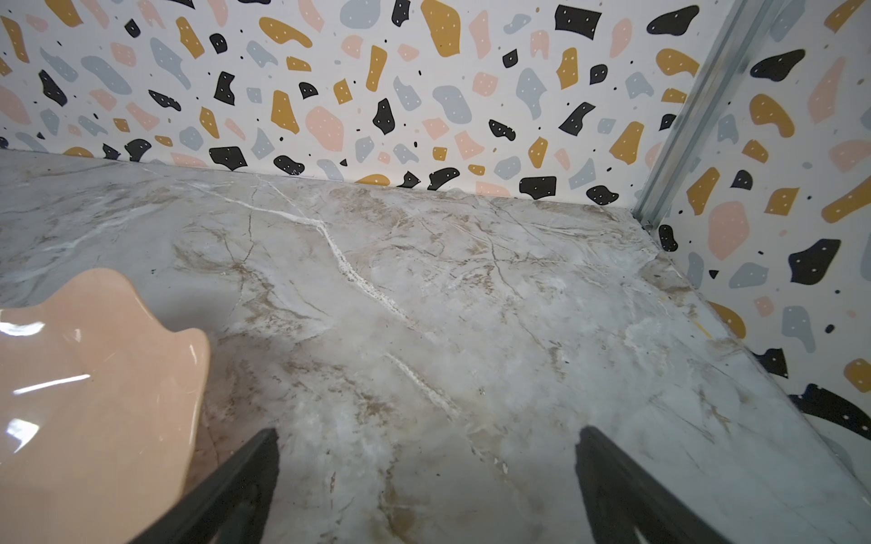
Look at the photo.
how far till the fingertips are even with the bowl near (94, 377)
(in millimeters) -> 73 mm from the fingertips.
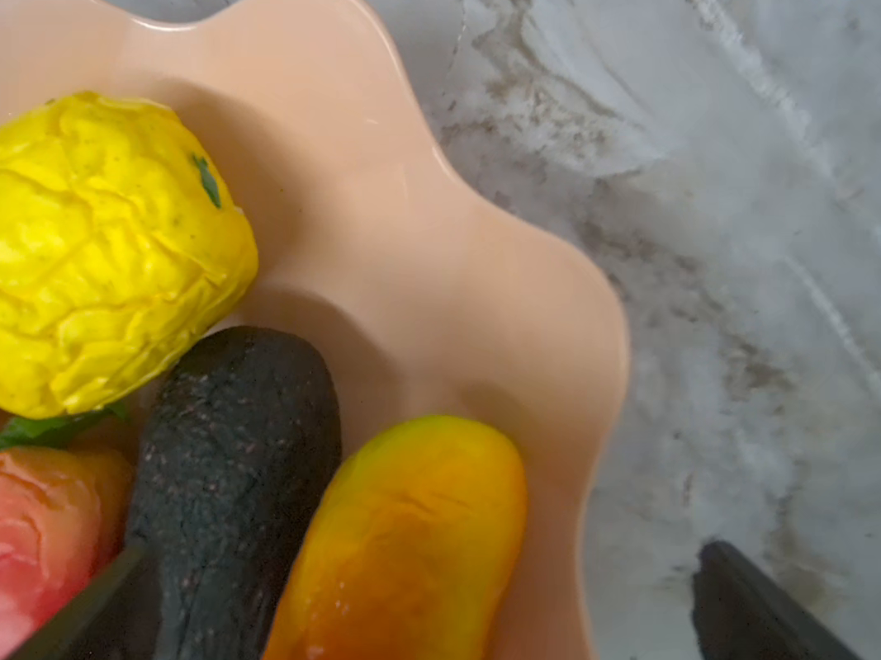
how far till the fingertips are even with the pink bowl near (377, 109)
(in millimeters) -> 82 mm from the fingertips.
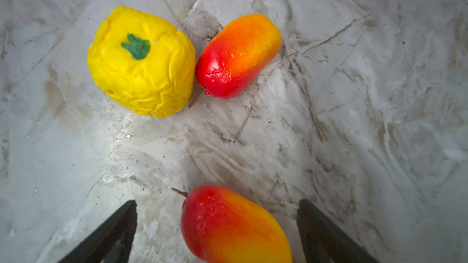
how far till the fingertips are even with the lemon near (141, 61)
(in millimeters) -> 34 mm from the fingertips.
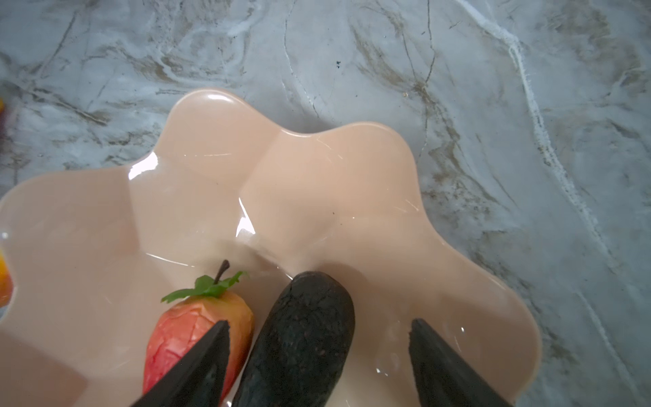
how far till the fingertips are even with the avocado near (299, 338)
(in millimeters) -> 6 mm from the fingertips.
